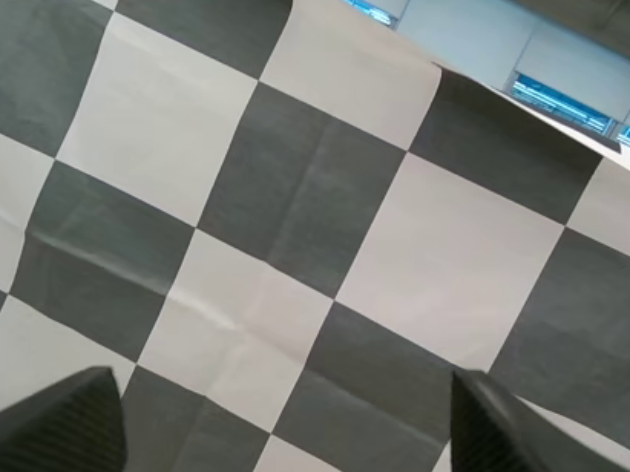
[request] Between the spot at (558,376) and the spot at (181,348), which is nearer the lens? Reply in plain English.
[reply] Out of the spot at (181,348) and the spot at (558,376), closest to the camera is the spot at (558,376).
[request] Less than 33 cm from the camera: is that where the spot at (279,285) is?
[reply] no
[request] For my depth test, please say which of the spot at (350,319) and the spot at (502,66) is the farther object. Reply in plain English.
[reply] Between the spot at (350,319) and the spot at (502,66), the object deeper in the scene is the spot at (502,66).
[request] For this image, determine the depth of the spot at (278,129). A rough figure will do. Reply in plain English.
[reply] The spot at (278,129) is at a depth of 57 cm.
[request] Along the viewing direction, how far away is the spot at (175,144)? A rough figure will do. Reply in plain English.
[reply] The spot at (175,144) sits 59 cm from the camera.
